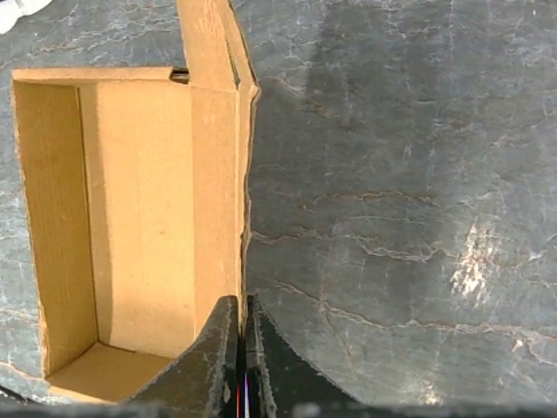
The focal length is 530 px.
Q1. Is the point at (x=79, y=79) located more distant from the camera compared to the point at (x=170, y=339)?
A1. No

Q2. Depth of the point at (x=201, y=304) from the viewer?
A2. 0.306 m

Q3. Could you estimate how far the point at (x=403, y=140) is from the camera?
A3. 0.281 m

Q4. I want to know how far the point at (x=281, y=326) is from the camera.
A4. 0.306 m

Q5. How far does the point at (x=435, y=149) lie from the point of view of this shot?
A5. 0.277 m

